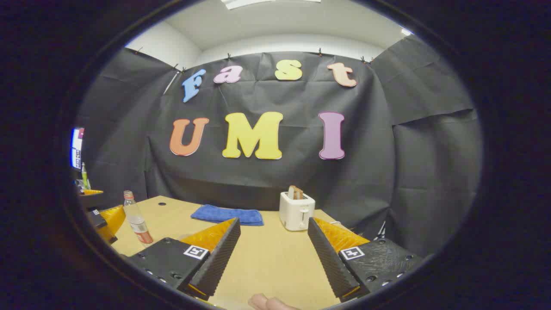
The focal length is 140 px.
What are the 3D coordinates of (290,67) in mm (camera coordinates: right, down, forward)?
(121, -773, 735)

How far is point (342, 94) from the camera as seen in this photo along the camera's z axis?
0.68 metres

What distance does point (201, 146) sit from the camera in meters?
0.81

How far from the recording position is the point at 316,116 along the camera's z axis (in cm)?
72.1

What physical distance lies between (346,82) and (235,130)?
80.0 centimetres

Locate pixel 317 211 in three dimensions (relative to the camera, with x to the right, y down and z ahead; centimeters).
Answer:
(26.9, 29.5, 79.5)

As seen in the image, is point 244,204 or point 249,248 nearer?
point 249,248

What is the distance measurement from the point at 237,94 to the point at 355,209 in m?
1.08

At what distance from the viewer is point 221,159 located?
2.626 ft

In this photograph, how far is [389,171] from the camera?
636 mm

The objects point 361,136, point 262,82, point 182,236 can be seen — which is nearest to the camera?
point 182,236

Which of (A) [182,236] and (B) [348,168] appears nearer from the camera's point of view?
(A) [182,236]

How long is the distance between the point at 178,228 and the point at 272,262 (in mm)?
437

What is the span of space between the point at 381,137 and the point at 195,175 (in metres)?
1.17

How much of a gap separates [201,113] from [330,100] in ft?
2.73

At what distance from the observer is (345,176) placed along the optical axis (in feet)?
2.35

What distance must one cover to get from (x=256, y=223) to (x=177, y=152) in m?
0.73

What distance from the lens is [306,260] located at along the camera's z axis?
34.4 centimetres

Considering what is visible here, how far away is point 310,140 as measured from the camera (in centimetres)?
72.7

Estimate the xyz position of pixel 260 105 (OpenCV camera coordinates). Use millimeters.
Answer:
(-73, -423, 767)

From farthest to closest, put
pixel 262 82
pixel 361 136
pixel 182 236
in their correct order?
pixel 262 82, pixel 361 136, pixel 182 236

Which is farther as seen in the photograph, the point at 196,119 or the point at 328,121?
the point at 196,119

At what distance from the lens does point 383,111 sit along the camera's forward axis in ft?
2.04
